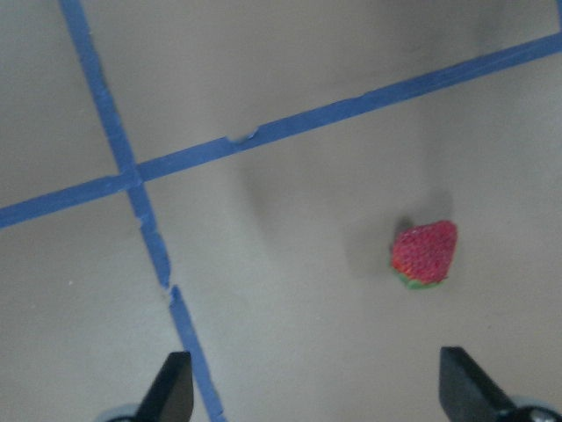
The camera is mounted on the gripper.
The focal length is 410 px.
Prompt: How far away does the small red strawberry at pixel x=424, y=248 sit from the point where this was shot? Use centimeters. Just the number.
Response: 20.6

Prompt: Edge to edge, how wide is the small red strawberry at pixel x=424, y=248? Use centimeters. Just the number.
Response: 3.0

